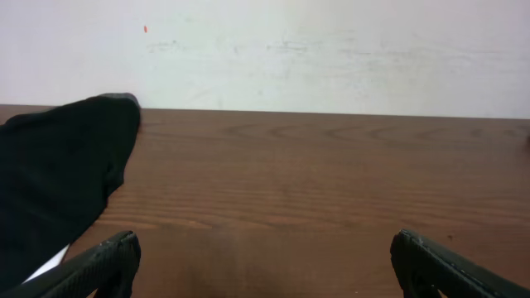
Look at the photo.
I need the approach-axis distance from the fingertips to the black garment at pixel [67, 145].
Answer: around 29.8 centimetres
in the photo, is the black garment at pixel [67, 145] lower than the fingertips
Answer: no
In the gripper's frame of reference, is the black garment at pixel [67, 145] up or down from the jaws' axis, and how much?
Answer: down by 10.2 centimetres
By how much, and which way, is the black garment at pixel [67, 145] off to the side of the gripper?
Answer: left by 30.7 centimetres
